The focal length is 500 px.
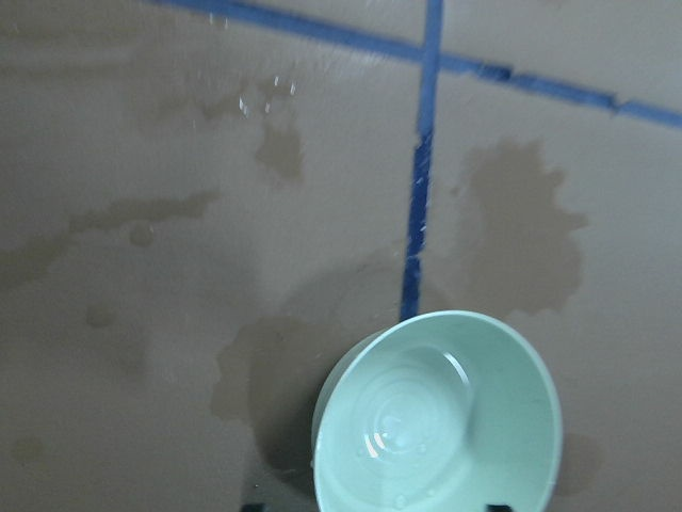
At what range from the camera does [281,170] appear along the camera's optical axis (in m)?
0.234

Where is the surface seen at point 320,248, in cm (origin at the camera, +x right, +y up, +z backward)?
(-1.0, 0.5, -24.0)

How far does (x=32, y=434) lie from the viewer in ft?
0.660

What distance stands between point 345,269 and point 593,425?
0.592 feet

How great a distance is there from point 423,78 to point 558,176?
0.099m

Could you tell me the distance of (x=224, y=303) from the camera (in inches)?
8.88

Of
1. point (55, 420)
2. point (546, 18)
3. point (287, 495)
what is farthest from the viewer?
point (546, 18)

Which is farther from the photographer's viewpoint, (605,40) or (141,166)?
(605,40)

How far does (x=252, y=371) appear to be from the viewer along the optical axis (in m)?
0.229

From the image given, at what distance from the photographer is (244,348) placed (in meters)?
0.228

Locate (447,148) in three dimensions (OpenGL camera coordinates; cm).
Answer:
(5.6, 5.8, -26.3)

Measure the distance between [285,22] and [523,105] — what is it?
13.9cm

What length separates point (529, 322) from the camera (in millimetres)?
279

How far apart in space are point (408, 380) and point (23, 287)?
0.581 feet

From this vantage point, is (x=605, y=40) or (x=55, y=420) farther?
(x=605, y=40)

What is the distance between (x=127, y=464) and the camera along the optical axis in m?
0.213

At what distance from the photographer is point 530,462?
0.237m

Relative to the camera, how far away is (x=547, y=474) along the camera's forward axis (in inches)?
9.12

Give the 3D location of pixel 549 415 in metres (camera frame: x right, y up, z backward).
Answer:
(0.097, -0.073, -0.232)

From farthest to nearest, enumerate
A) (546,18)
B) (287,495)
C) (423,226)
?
(546,18) → (423,226) → (287,495)

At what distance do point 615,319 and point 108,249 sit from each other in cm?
28.2

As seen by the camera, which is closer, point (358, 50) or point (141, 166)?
point (141, 166)

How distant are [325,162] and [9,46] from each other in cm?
13.9
